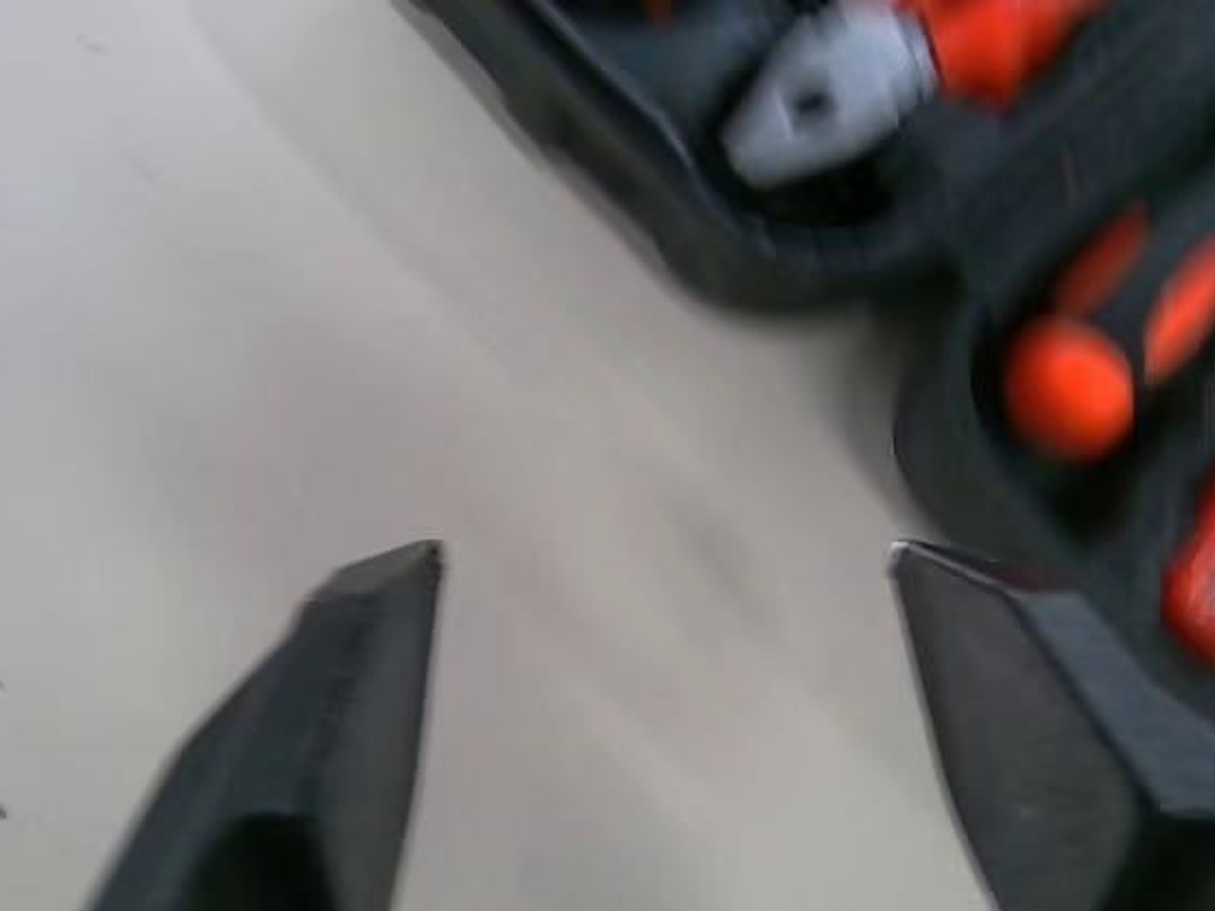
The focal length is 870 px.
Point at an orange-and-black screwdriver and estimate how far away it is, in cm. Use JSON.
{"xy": [1141, 300], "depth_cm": 14.6}
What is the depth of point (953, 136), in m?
0.144
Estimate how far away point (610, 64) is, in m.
0.140
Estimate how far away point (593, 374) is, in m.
0.148
